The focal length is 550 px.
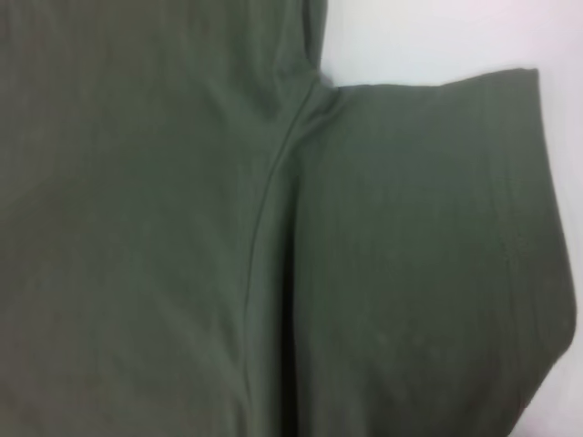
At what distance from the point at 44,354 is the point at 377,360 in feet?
0.57

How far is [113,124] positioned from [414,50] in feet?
0.52

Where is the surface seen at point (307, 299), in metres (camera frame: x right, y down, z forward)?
(0.004, 0.032, 0.226)

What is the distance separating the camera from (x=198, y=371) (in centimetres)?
24.0

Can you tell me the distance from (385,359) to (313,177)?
79 millimetres

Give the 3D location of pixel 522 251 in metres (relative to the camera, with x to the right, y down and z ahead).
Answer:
(0.078, 0.011, 0.194)

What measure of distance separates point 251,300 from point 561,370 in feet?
0.38

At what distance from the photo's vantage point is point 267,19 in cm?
25.9

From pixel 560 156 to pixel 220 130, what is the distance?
14.4 cm

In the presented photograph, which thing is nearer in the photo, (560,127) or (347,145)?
(560,127)

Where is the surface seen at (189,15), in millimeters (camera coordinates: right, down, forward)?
(-55, -104, 282)

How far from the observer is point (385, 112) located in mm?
224

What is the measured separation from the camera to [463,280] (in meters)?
0.20

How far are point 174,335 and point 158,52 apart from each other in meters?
0.14

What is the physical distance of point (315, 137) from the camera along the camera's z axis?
0.23 meters

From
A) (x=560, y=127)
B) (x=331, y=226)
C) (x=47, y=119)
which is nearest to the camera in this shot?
(x=560, y=127)

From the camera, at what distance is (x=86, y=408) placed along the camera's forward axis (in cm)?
26.3

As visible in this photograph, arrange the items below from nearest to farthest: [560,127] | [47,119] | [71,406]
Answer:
[560,127] → [71,406] → [47,119]

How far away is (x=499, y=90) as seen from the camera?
0.21 metres

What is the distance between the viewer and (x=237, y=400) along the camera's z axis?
9.00 inches

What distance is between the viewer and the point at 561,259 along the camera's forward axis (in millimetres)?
188

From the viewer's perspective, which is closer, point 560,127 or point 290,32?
point 560,127

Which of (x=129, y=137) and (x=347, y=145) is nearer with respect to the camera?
(x=347, y=145)
